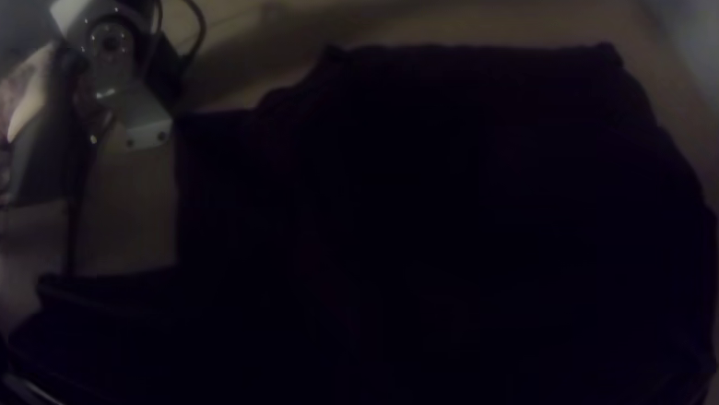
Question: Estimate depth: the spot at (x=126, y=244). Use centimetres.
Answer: 20.2 cm

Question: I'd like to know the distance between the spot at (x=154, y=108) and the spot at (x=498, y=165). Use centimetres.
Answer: 27.5 cm

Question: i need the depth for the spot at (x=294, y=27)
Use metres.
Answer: 0.271 m

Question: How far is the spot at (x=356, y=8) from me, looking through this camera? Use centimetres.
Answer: 27.4 cm

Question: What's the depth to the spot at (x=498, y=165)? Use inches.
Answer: 7.7 in

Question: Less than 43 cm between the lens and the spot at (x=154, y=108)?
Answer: yes

